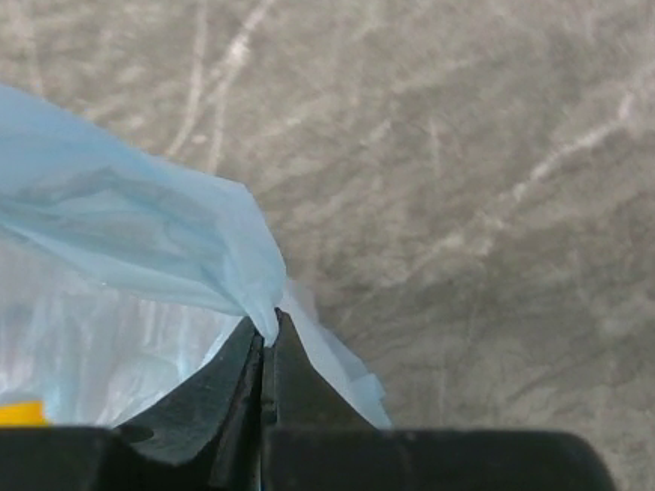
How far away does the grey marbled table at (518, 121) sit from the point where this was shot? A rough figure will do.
Approximately 27 cm
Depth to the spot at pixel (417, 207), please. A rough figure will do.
Approximately 28 cm
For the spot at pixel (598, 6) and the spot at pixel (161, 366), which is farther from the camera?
The spot at pixel (598, 6)
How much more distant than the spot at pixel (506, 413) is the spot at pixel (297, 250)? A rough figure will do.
Approximately 5 cm
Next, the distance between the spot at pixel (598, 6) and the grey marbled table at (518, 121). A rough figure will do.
Approximately 6 cm
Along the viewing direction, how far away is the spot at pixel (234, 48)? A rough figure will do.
Approximately 34 cm
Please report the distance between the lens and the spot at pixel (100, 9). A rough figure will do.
Approximately 39 cm
